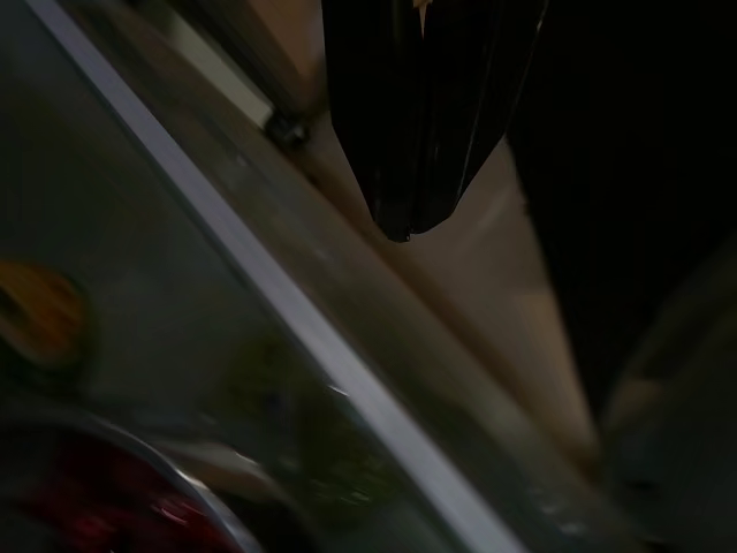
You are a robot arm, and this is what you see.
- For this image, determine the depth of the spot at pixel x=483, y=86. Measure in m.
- Approx. 0.068 m.
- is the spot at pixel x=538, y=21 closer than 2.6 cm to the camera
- No.
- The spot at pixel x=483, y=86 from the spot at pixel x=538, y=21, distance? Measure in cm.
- Approx. 1.1 cm.
